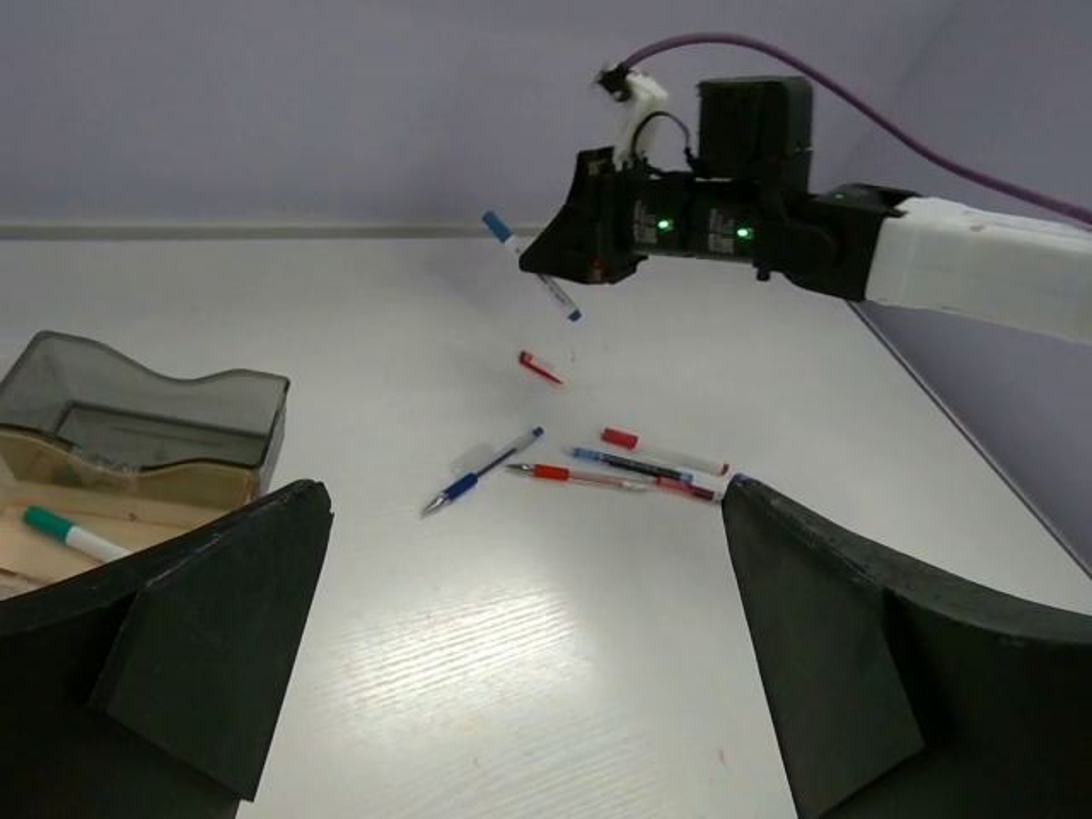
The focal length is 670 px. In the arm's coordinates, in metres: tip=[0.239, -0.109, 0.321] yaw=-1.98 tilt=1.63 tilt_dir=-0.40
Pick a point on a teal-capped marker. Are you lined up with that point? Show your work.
Teal-capped marker: at (40, 519)
Where the gripper would land, going straight down: (383, 811)
Gap right in the picture: about -0.233 m
Gap up in the picture: about 0.141 m
Picture right, in the arm's axes = (cos(yaw), sin(yaw)) = (cos(-1.98), sin(-1.98)) = (-0.398, -0.917)
Picture up, in the arm's axes = (-sin(yaw), cos(yaw)) = (0.917, -0.398)
Move = gap right * picture right + gap up * picture up = -0.233 * (-0.398, -0.917) + 0.141 * (0.917, -0.398) = (0.222, 0.158) m
New position = tip + move = (0.239, -0.109) + (0.222, 0.158) = (0.461, 0.049) m
Distance to move = sqrt(0.222^2 + 0.158^2) = 0.272 m
Lined up (within 0.02 m)? 0.272 >= 0.02, so no
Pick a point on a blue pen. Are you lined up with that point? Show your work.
Blue pen: at (468, 482)
Where the gripper would land, going straight down: (383, 811)
Gap right in the picture: about 0.028 m
Gap up in the picture: about 0.227 m
Picture right, in the arm's axes = (cos(yaw), sin(yaw)) = (cos(-1.98), sin(-1.98)) = (-0.398, -0.917)
Picture up, in the arm's axes = (-sin(yaw), cos(yaw)) = (0.917, -0.398)
Move = gap right * picture right + gap up * picture up = 0.028 * (-0.398, -0.917) + 0.227 * (0.917, -0.398) = (0.197, -0.116) m
New position = tip + move = (0.239, -0.109) + (0.197, -0.116) = (0.436, -0.225) m
Distance to move = sqrt(0.197^2 + (-0.116)^2) = 0.229 m
Lined up (within 0.02 m)? 0.229 >= 0.02, so no
